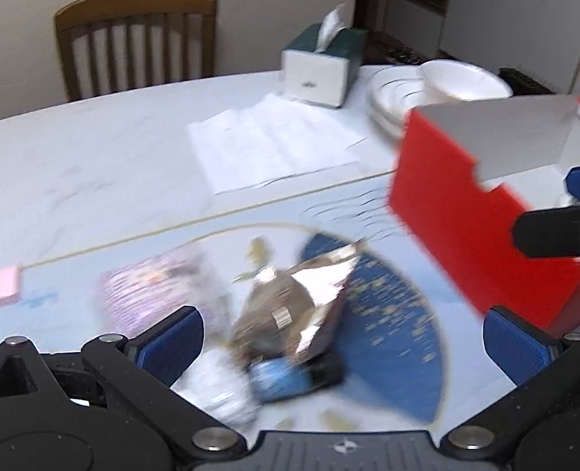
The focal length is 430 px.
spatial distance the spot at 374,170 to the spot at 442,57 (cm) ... 244
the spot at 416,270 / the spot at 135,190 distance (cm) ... 28
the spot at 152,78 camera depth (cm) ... 115
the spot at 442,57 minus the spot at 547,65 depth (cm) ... 69
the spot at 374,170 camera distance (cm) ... 47
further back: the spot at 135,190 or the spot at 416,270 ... spot at 135,190
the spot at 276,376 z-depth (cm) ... 26
